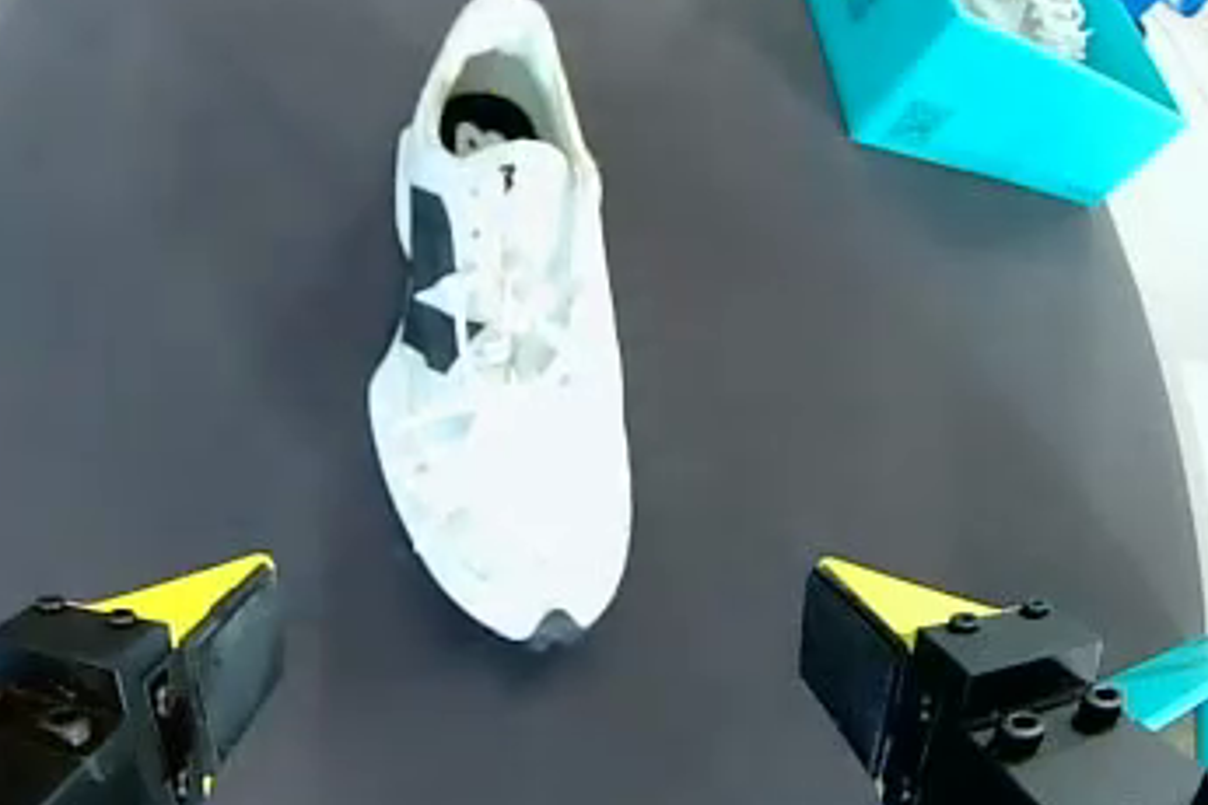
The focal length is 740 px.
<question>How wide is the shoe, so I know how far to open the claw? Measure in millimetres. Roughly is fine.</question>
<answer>92 millimetres</answer>
